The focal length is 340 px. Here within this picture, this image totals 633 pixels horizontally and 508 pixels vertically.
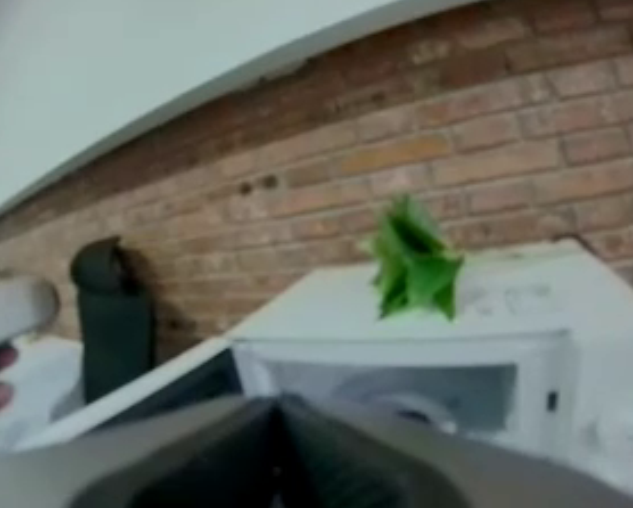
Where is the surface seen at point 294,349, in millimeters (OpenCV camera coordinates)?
(-21, 100, 351)

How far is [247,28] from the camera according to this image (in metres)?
0.539

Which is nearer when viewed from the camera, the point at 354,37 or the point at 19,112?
the point at 354,37

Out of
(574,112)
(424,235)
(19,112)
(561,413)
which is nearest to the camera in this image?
(561,413)

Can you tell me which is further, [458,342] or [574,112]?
[574,112]

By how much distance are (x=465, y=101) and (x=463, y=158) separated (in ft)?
0.330

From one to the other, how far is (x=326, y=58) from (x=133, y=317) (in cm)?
78.8

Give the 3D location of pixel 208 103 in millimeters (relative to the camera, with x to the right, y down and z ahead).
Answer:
(-259, -367, 760)

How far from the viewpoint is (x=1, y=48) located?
3.130 ft

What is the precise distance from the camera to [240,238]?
0.808 meters

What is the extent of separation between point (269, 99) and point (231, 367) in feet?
1.867

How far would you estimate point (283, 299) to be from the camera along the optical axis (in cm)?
48.2

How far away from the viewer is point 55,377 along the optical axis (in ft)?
3.364

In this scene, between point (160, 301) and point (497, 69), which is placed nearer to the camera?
point (497, 69)

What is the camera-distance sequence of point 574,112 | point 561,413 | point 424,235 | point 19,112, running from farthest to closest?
point 19,112 > point 574,112 > point 424,235 > point 561,413

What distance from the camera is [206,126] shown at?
77.4 centimetres

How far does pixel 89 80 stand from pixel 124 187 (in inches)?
13.29

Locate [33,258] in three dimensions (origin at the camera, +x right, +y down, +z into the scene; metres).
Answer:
(-1.385, 0.041, 1.357)

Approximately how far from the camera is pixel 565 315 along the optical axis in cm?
25.8

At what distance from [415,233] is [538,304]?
0.447ft

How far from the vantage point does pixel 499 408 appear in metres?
0.435

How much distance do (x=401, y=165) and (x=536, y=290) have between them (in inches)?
14.63

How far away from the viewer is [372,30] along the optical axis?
532mm
